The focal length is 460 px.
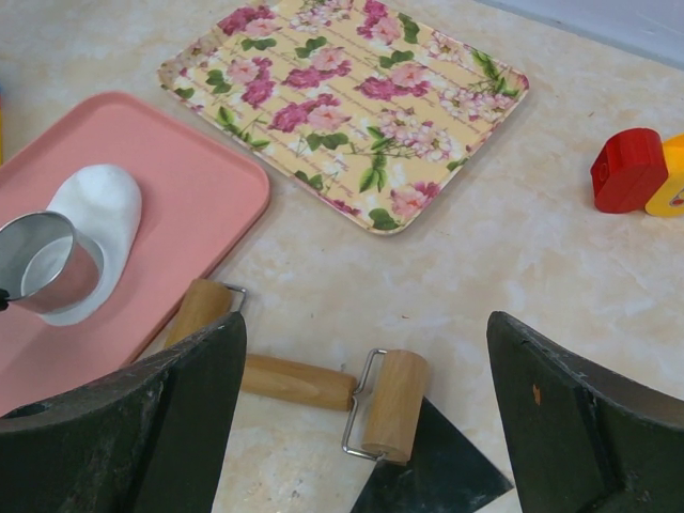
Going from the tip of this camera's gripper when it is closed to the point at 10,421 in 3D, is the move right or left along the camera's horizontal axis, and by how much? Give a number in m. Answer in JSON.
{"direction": "left", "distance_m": 0.056}

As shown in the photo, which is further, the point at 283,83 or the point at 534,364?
the point at 283,83

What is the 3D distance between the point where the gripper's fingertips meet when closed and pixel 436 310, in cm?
19.2

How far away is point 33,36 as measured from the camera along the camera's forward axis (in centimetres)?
52.1

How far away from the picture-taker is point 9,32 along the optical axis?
1.734ft

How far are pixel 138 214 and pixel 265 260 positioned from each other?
11.1cm

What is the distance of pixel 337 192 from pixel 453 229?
100 millimetres

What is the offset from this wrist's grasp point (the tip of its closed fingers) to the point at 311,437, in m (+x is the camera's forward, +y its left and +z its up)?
(0.152, 0.028, -0.096)

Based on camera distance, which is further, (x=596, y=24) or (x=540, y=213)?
(x=596, y=24)

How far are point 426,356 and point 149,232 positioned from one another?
242 millimetres

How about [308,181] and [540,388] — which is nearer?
[540,388]

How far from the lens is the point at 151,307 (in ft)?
1.16

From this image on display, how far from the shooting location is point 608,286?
322 mm

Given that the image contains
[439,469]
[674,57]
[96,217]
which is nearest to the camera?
[439,469]

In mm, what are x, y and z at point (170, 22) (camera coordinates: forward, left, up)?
(511, 183, 251)

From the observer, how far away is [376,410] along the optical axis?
27.4 cm

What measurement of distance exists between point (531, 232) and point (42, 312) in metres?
0.37

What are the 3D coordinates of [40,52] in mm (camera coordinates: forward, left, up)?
(507, 315, 213)

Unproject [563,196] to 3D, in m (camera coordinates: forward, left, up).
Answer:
(0.360, -0.180, 0.049)

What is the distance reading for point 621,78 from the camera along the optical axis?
1.350 ft

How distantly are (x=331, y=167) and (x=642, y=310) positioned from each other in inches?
10.39

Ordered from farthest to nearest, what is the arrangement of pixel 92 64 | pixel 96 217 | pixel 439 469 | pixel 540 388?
pixel 92 64 → pixel 96 217 → pixel 439 469 → pixel 540 388

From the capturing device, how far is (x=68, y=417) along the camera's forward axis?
72 mm

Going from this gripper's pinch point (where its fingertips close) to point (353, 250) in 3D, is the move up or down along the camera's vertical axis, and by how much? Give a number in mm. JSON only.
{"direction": "up", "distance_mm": 26}

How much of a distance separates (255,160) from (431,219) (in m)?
0.16

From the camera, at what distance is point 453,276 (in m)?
0.34

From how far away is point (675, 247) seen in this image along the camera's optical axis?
329 millimetres
